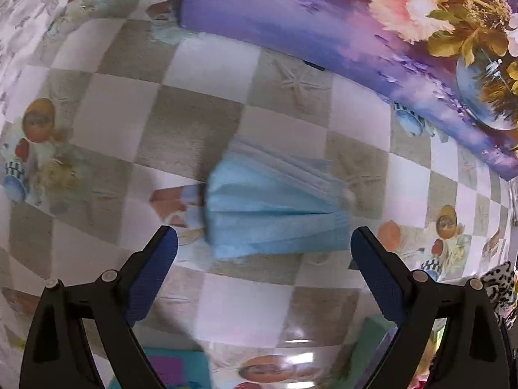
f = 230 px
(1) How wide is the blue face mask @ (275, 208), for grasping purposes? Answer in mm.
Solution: 63 mm
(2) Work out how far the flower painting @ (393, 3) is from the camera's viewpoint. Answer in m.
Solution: 0.108 m
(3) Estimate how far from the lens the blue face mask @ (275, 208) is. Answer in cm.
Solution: 13.3 cm
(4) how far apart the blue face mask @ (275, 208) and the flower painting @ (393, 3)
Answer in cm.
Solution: 16.3 cm
